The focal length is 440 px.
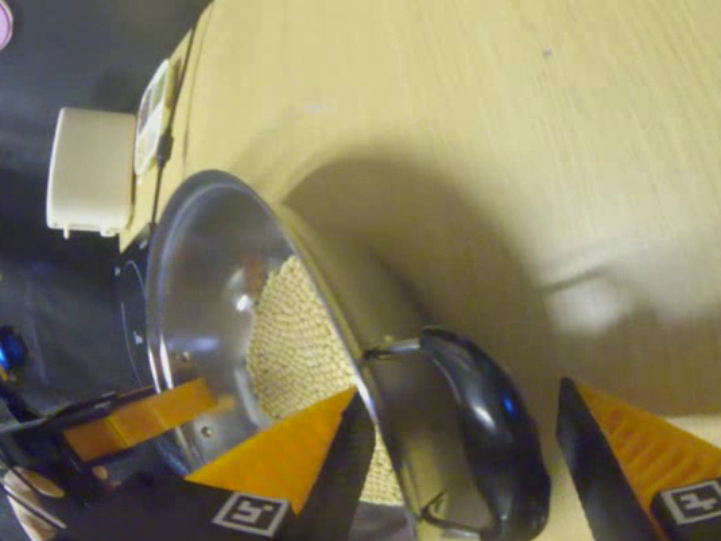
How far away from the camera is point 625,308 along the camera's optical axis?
134 millimetres

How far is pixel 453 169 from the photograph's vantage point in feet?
0.62

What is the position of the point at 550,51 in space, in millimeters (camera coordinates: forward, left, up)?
(146, -76, 103)

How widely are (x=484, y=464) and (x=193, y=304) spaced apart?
0.874ft

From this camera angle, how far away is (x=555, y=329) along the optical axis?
0.510ft

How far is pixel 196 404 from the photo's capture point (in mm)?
311

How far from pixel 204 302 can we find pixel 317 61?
21.3 cm

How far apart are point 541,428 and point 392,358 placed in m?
0.08

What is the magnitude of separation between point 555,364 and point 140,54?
71.2 cm

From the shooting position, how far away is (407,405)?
5.19 inches

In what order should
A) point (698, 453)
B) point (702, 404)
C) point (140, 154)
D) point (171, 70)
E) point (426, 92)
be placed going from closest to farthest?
1. point (698, 453)
2. point (702, 404)
3. point (426, 92)
4. point (171, 70)
5. point (140, 154)

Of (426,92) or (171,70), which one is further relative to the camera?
(171,70)

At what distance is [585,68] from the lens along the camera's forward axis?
13.6 centimetres

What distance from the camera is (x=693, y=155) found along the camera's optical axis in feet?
0.36

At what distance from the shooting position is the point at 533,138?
0.16 metres

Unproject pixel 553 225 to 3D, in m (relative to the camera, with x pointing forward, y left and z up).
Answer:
(0.154, -0.073, 0.018)

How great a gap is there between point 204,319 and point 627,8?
34.2 cm

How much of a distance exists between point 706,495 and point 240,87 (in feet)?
1.42

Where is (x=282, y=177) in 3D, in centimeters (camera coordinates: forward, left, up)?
(30.0, 5.8, 7.3)

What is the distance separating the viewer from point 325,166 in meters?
0.26

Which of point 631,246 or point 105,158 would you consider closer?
point 631,246

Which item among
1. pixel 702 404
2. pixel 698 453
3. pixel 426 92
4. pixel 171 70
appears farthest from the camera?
pixel 171 70

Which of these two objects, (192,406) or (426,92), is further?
(192,406)
